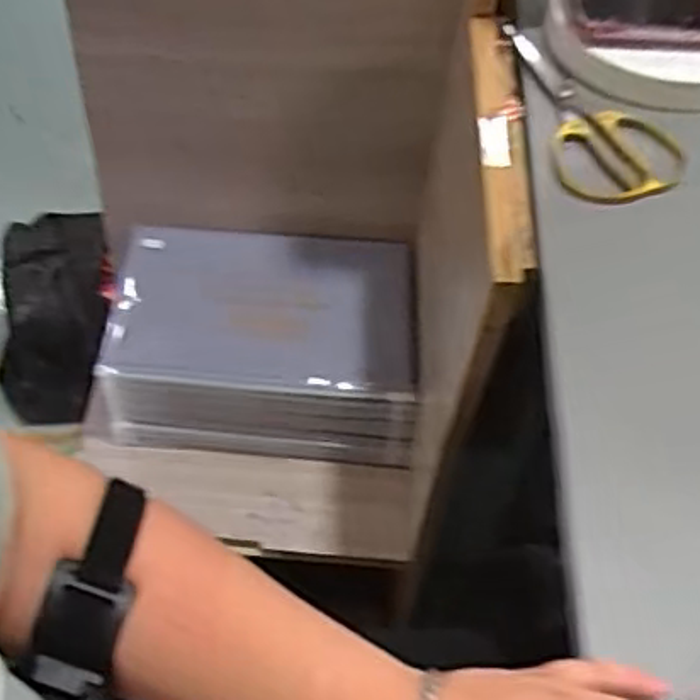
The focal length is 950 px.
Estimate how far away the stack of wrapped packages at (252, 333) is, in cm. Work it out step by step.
Edges: (101, 347), (415, 347)
True span ≈ 32.5 cm
Apparent span = 415 - 101 = 314 px
Depth = focal length * true span / apparent span = 950 * 32.5 / 314 = 98.3 cm
